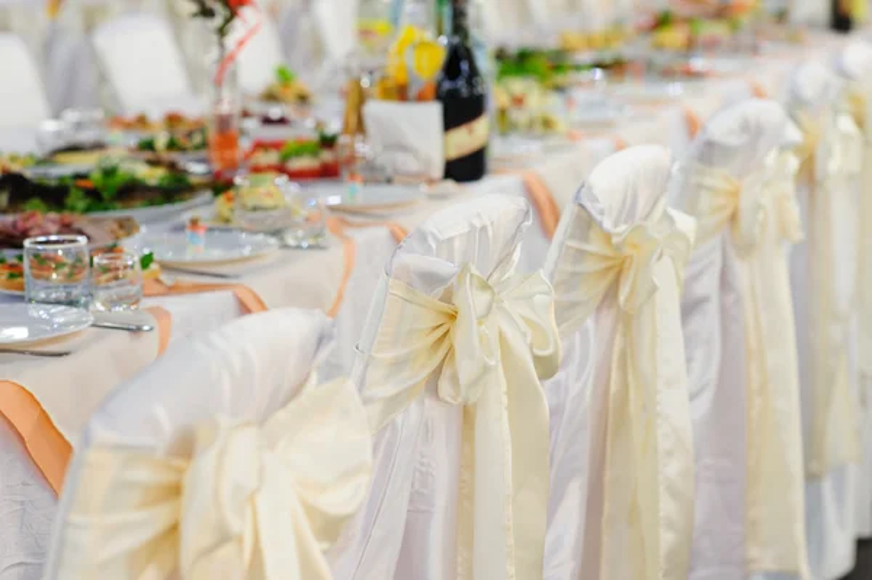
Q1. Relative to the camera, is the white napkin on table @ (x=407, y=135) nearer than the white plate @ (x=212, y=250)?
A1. No.

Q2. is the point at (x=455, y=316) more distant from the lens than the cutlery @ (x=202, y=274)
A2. No.

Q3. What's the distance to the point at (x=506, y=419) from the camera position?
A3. Around 270.6 centimeters.

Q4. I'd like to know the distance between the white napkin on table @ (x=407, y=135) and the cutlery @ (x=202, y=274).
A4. Around 84.0 centimeters.

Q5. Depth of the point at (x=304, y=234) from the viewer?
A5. Around 327.4 centimeters.

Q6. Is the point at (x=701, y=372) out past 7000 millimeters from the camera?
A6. No.

